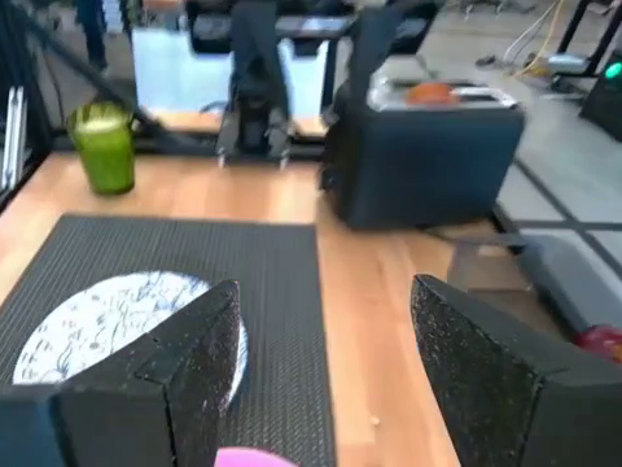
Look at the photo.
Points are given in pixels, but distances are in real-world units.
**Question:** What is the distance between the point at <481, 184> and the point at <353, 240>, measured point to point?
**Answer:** 19.2 cm.

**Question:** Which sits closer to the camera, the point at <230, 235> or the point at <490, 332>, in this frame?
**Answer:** The point at <490, 332>.

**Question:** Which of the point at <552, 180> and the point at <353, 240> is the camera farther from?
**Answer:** The point at <552, 180>.

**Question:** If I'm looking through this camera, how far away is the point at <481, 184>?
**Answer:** 59.4 cm.

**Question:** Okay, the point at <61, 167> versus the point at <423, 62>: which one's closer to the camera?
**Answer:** The point at <61, 167>.

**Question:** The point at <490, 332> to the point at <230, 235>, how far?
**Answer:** 51.2 cm.

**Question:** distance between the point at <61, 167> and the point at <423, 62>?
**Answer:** 371.9 cm.

